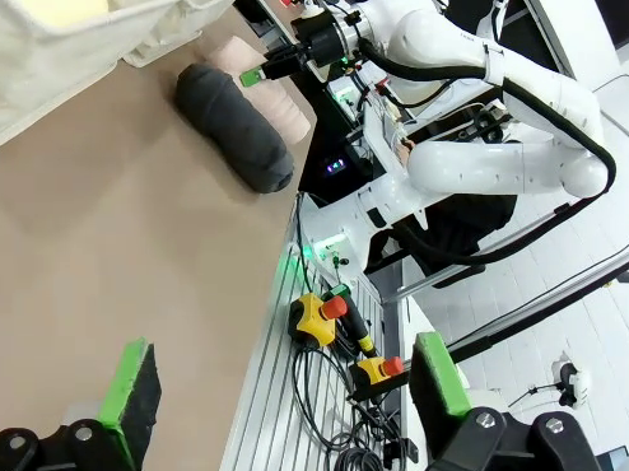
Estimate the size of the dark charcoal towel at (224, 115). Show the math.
Physical size ~ 21.4 cm
Edges: (183, 71), (288, 183)
Apparent size = sqrt((288 - 183)**2 + (183 - 71)**2) = 154 px
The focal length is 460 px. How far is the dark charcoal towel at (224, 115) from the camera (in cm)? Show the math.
Depth = focal length * physical size / apparent size = 460 * 21.4 / 154 = 63.9 cm
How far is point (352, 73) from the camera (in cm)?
209.3
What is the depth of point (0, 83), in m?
0.263
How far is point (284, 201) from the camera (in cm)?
73.4
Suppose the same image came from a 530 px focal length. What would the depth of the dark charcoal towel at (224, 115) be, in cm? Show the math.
Depth = focal length * physical size / apparent size = 530 * 21.4 / 154 = 73.6 cm
